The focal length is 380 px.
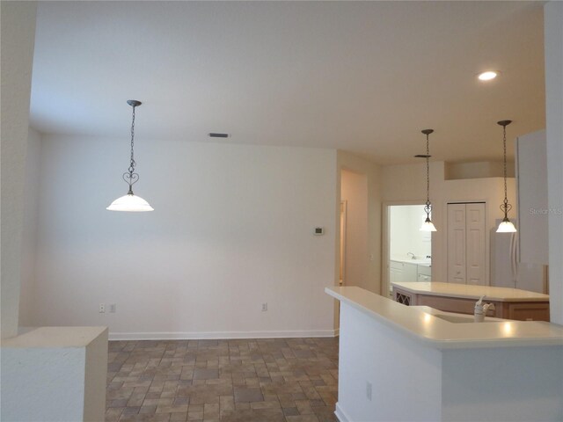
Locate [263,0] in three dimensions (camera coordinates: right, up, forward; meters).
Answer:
(-0.10, 1.18, 2.11)

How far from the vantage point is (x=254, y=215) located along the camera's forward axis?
18.8 ft

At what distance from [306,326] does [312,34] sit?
4.41m

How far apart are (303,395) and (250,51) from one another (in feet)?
10.2

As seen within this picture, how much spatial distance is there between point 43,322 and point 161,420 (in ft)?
10.4

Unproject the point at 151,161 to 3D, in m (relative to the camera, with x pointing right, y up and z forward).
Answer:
(-1.91, 0.73, 5.57)

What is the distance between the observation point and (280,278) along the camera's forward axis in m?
5.75

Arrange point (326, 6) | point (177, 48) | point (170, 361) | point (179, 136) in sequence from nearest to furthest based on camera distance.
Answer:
point (326, 6) → point (177, 48) → point (170, 361) → point (179, 136)

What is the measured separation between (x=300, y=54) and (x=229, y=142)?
303cm

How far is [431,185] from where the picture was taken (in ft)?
22.6

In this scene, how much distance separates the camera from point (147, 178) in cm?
554

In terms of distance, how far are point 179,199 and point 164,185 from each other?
0.98ft

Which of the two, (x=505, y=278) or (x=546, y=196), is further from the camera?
(x=505, y=278)

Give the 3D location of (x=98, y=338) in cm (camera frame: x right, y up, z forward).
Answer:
(-72, -50, 148)

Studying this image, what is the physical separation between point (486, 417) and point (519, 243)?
1078 millimetres

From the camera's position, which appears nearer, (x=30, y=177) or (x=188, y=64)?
(x=188, y=64)

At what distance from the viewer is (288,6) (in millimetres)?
2166

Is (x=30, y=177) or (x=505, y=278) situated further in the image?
(x=505, y=278)

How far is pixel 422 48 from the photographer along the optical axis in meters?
2.64

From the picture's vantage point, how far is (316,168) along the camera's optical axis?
5.89m

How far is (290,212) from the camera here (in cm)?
582

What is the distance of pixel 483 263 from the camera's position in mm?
6324

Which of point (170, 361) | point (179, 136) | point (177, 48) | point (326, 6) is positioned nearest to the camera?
point (326, 6)
